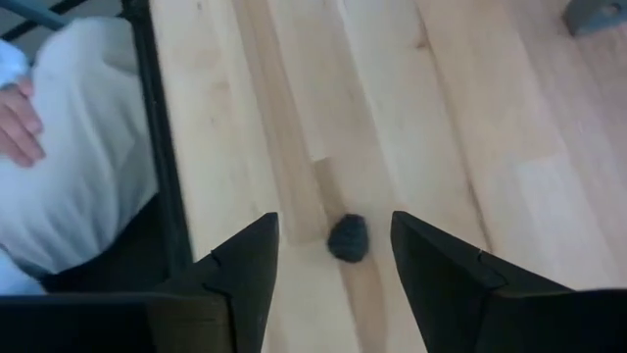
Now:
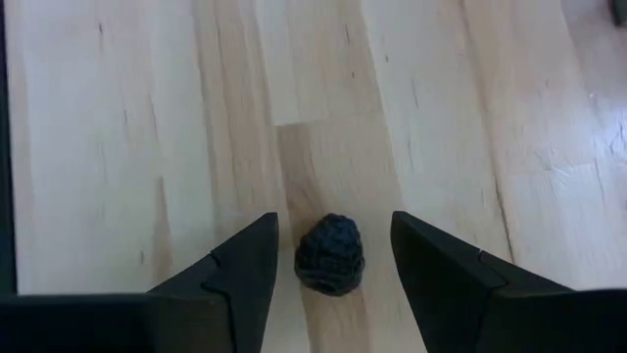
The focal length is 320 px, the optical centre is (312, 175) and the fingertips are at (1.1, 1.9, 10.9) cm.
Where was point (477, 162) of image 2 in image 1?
[452, 166]
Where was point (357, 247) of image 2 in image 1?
[368, 232]
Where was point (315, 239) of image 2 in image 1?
[339, 231]
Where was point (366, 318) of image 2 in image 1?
[379, 275]
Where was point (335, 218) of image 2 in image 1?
[350, 216]
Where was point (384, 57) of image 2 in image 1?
[377, 102]
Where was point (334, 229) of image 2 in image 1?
[351, 224]
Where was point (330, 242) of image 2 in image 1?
[349, 232]
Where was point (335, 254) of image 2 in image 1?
[353, 238]
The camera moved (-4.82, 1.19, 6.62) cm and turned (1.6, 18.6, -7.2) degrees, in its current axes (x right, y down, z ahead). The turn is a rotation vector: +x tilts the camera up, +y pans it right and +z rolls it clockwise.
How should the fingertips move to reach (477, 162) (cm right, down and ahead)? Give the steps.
In image 1: (452, 166)
Lens distortion: small
With the camera's turn undone = (452, 166) rotated by (-1.6, -18.6, 7.2) degrees = (340, 185)
Shift in x = 340 − 477 = -137 px
Pixels from centre = 340 − 312 = 28 px
Depth = (focal length × move right − pixels from centre × move ahead) / shift = (320 × (-4.82) − 28 × 6.62) / (-137) = (-1542.4 − 185.36) / (-137) = -1727.76 / (-137) = 12.6 cm
Right of the camera = (x − centre x) × depth / focal length = (477 − 312) × 12.6 / 320 = 6.5 cm
Down from the camera = (y − centre y) × depth / focal length = (162 − 175) × 12.6 / 320 = -0.5 cm
From the fingertips = (right, down, depth) − fingertips = (6.5, -0.5, 12.6) − (1.1, 1.9, 10.9) = (5.4, -2.4, 1.7) cm
Would the fingertips close on that exact spot? no
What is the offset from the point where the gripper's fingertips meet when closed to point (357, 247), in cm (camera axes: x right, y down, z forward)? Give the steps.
In image 1: (368, 232)
Lens distortion: small
With the camera's turn undone = (368, 232) rotated by (-1.6, -18.6, 7.2) degrees = (255, 241)
Shift in x = 255 − 357 = -102 px
Pixels from centre = 255 − 312 = -57 px
Depth = (focal length × move right − pixels from centre × move ahead) / shift = (320 × (-4.82) − (-57) × 6.62) / (-102) = (-1542.4 − (-377.34)) / (-102) = -1165.06 / (-102) = 11.4 cm
Right of the camera = (x − centre x) × depth / focal length = (357 − 312) × 11.4 / 320 = 1.6 cm
Down from the camera = (y − centre y) × depth / focal length = (247 − 175) × 11.4 / 320 = 2.6 cm
From the fingertips = (right, down, depth) − fingertips = (1.6, 2.6, 11.4) − (1.1, 1.9, 10.9) = (0.5, 0.7, 0.5) cm
Would the fingertips close on that exact spot? yes
